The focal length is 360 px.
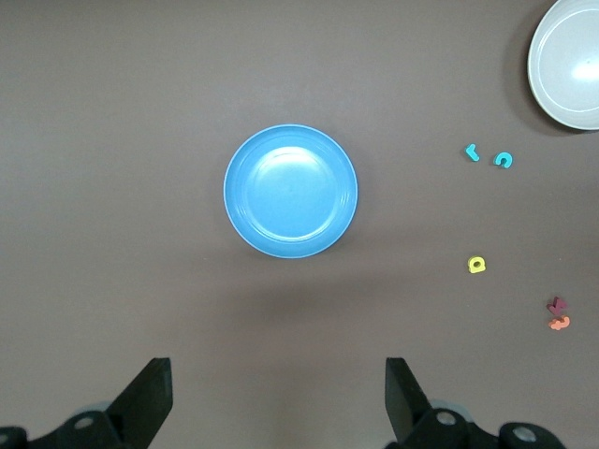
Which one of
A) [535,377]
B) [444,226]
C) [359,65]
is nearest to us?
[359,65]

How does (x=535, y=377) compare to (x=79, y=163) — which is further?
(x=535, y=377)

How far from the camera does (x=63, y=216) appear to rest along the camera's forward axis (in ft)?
1.86

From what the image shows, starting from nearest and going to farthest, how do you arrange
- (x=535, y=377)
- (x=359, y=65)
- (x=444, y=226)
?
(x=359, y=65) < (x=444, y=226) < (x=535, y=377)

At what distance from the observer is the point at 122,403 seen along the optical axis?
0.12m

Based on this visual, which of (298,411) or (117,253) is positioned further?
(298,411)

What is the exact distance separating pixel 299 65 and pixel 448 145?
253mm

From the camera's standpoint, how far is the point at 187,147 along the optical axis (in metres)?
0.55

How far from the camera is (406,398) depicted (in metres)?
0.12

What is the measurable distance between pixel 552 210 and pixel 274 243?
1.441 feet

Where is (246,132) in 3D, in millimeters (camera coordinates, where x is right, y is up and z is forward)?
(-84, 145, 545)

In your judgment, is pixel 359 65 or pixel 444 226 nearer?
pixel 359 65

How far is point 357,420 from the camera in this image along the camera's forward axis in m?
0.63

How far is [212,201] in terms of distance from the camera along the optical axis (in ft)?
1.85

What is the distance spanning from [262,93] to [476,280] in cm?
44.7

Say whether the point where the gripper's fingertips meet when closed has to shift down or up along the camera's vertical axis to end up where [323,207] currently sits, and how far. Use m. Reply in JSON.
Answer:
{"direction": "up", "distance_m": 0.095}

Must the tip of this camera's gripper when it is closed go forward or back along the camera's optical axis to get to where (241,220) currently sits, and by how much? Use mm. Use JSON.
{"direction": "forward", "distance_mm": 391}

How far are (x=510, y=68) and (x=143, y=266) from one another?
0.64 meters

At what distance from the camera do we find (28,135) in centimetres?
54.5

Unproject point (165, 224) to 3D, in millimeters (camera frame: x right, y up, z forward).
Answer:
(-216, 6, 569)

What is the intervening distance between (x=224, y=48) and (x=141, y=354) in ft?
1.67

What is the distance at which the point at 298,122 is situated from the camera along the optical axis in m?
0.54

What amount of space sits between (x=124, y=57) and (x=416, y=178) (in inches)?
18.54

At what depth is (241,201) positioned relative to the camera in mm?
553

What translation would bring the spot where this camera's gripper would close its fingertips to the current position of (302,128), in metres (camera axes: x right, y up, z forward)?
(0.011, 0.207, 0.362)

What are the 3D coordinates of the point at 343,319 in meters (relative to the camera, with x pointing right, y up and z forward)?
(0.067, -0.149, 0.595)

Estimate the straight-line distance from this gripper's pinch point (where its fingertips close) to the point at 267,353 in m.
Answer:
0.47
